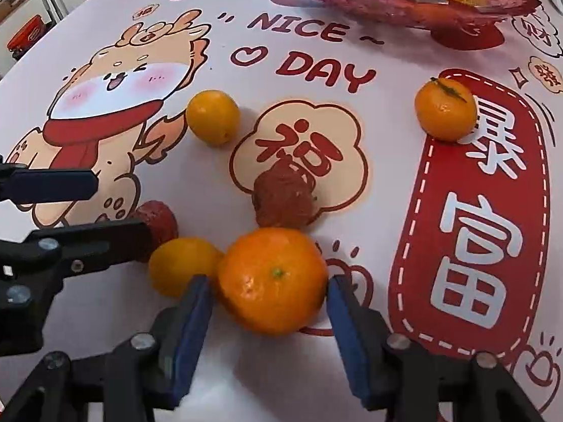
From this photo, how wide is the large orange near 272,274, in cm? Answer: 4.1
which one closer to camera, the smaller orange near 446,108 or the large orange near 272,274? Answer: large orange
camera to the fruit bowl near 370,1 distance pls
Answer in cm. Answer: 15.6
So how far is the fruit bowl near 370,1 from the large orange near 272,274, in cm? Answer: 17.0
